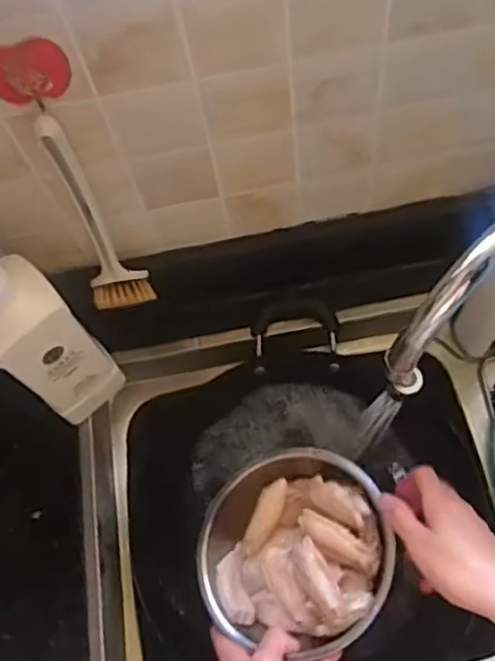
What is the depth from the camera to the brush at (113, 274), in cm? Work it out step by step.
Edge pixels: (42, 109), (113, 309)
Real span across the line of sight ≈ 18.5 cm
Span in the image = sqrt((113 - 42)^2 + (309 - 109)^2) = 212 px
Focal length ≈ 660 px
Distance = focal length * real span / span in the image = 660 * 18.5 / 212 = 57.6 cm
